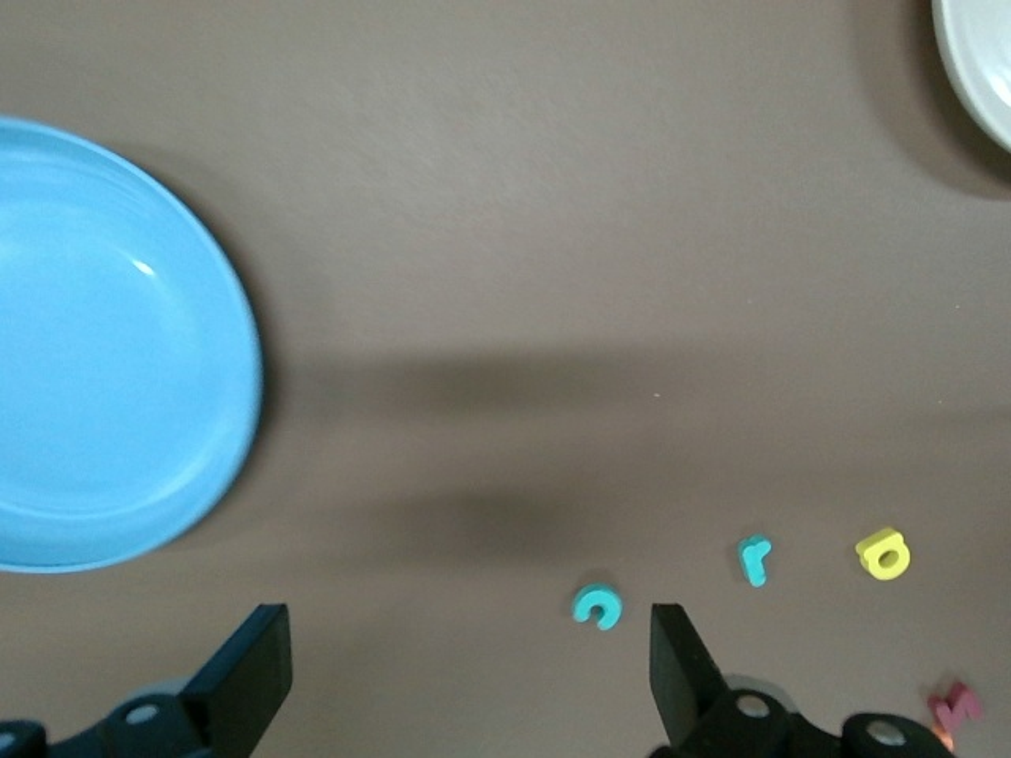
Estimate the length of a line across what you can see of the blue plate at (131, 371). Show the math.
Real span ≈ 17.6 cm
Edge pixels: (131, 165), (131, 556)
Apparent span = 556 − 165 = 391 px
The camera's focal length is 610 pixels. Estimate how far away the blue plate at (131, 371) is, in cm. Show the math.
Distance = focal length × real span / apparent span = 610 × 17.6 / 391 = 27.5 cm
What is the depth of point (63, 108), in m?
0.268
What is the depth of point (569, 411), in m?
0.313
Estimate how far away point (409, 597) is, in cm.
32.6
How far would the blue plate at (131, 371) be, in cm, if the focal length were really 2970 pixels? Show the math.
Distance = focal length × real span / apparent span = 2970 × 17.6 / 391 = 133.7 cm
